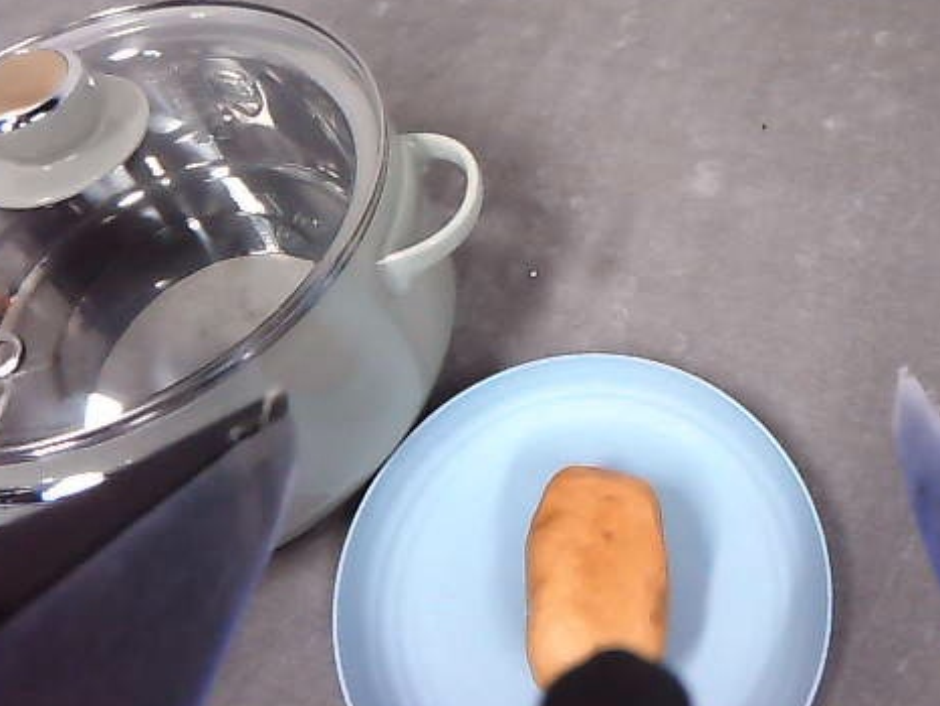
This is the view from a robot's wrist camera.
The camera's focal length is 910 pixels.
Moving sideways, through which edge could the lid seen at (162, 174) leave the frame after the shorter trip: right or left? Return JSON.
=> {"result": "left"}
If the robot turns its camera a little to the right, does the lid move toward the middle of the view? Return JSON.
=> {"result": "no"}
